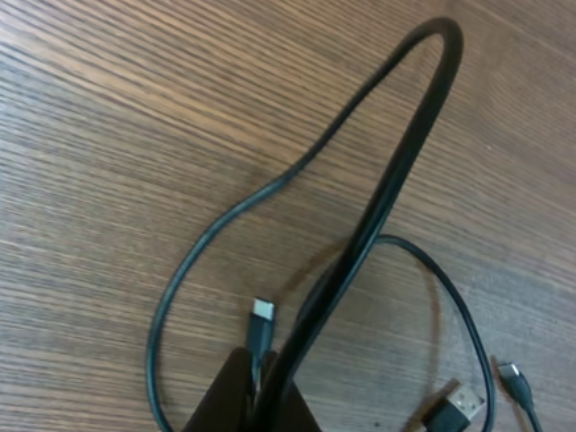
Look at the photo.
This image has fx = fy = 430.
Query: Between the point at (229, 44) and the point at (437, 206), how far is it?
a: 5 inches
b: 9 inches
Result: a: 5 inches
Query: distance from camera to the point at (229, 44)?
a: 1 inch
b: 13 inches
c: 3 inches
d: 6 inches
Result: d: 6 inches
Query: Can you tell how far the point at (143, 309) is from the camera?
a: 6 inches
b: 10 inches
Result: a: 6 inches
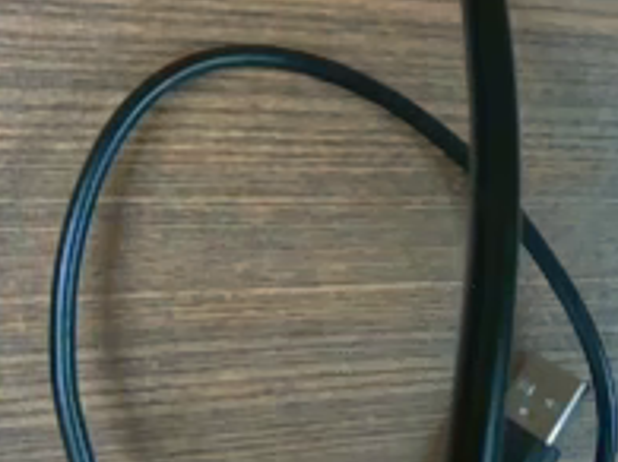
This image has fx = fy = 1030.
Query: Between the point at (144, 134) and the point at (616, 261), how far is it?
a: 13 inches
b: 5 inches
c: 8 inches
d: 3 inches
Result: d: 3 inches
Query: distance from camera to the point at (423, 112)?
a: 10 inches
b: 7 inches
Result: b: 7 inches
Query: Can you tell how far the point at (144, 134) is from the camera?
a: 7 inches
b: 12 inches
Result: a: 7 inches
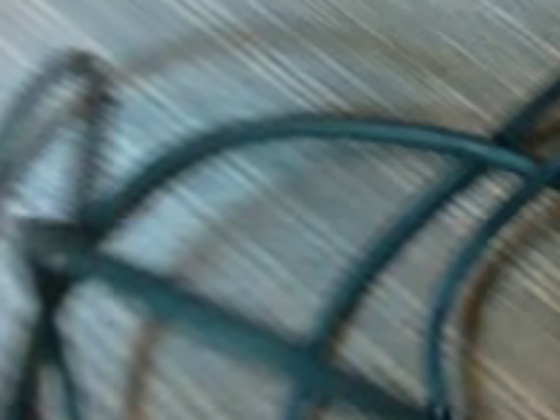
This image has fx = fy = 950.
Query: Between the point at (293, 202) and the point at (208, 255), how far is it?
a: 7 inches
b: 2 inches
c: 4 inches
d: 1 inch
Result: d: 1 inch
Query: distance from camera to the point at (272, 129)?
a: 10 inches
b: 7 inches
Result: b: 7 inches
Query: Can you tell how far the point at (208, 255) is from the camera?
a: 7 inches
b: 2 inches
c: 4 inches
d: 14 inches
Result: a: 7 inches
